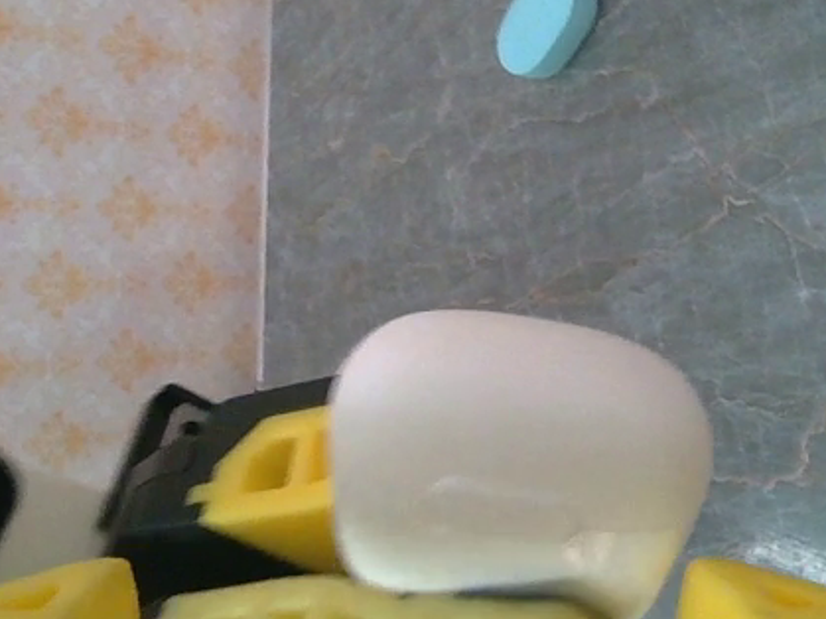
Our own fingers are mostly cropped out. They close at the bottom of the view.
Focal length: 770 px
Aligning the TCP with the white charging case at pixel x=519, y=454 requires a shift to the right.
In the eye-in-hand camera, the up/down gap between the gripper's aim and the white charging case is 0.9 inches up.
